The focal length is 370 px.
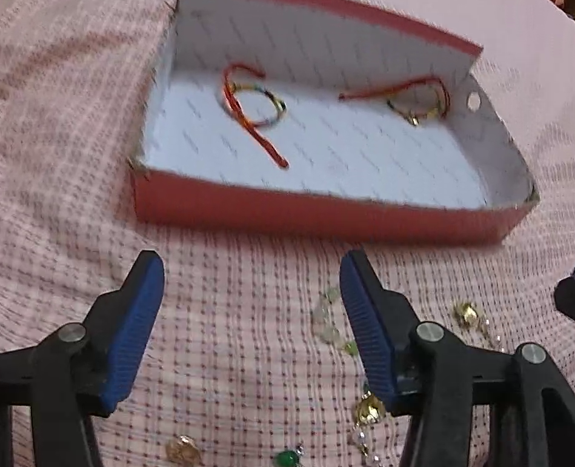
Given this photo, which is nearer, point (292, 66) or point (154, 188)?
point (154, 188)

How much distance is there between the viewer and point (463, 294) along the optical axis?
0.733 feet

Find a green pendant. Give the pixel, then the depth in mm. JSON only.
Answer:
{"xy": [288, 459], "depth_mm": 151}

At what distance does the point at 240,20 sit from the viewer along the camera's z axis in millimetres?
252

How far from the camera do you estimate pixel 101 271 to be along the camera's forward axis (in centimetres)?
16.9

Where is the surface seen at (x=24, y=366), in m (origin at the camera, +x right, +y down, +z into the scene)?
(-0.058, 0.034, 0.066)

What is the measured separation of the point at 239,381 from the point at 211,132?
165 mm

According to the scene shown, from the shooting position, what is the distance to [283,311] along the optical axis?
0.191 meters

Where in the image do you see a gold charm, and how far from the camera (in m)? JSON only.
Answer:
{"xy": [415, 120], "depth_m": 0.319}

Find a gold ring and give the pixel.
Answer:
(183, 450)

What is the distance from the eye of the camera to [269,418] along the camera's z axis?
16.0 centimetres

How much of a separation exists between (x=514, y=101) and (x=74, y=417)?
1.651ft

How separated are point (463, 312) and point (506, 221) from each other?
0.074 metres

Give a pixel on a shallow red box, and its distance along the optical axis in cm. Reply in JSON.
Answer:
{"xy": [315, 206], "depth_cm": 18.7}

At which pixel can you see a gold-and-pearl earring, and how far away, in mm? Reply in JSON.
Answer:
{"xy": [369, 412], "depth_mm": 171}

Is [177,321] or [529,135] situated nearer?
[177,321]

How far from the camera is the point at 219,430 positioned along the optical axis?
5.94 inches

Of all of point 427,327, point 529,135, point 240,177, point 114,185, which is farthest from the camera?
point 529,135

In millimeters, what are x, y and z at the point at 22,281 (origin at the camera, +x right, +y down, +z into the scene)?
(-132, 30, 153)

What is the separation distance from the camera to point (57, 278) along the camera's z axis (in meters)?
0.160

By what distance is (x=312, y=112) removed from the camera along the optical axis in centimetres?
28.7

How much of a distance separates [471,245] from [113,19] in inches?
13.81
